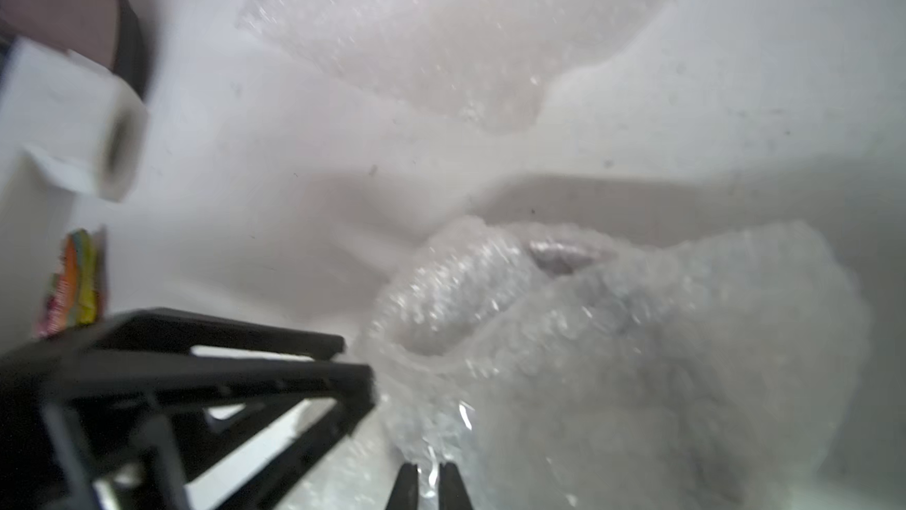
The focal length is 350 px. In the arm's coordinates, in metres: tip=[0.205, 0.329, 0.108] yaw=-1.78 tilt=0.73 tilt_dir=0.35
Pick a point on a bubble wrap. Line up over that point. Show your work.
Bubble wrap: at (462, 43)
Going straight down, the gripper lands at: (506, 414)
Gap right in the picture ~ -0.021 m
Gap up in the picture ~ 0.198 m
Picture right, in the arm's axes = (cos(yaw), sin(yaw)) = (cos(-1.78), sin(-1.78)) = (-0.208, -0.978)
Picture up, in the arm's axes = (-sin(yaw), cos(yaw)) = (0.978, -0.208)
Move = gap right * picture right + gap up * picture up = -0.021 * (-0.208, -0.978) + 0.198 * (0.978, -0.208) = (0.198, -0.021) m
Goal = tip + move = (0.205, 0.329) + (0.198, -0.021) = (0.403, 0.308) m
Length of the move = sqrt(0.198**2 + (-0.021)**2) = 0.199 m
Already lined up (within 0.02 m)? 0.199 >= 0.02, so no
